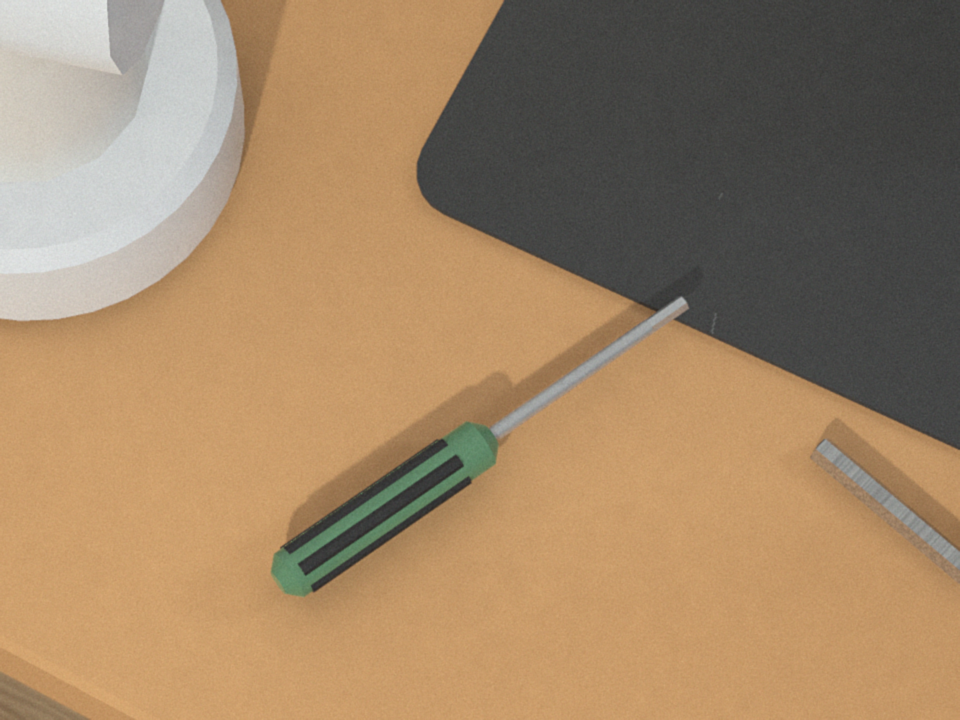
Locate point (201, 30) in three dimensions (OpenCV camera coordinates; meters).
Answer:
(-0.062, -0.073, 0.813)

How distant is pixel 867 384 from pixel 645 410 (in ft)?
0.164

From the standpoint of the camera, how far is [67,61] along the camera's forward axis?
719 mm

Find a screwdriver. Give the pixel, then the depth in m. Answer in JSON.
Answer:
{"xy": [427, 480], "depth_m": 0.795}

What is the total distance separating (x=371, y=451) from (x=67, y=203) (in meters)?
0.087

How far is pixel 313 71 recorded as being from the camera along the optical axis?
848 mm

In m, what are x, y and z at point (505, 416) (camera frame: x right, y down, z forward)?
(0.006, 0.012, 0.806)

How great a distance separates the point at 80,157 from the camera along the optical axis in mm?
797

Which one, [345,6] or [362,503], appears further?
[345,6]

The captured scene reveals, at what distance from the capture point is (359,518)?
792 mm

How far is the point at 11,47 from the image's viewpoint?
0.717m

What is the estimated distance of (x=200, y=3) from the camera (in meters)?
0.815

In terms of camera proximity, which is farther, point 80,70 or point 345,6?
point 345,6

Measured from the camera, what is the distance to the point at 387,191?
836 millimetres

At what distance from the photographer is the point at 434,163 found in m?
0.837

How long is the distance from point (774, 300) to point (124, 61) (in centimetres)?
17.8

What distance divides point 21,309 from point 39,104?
0.065m
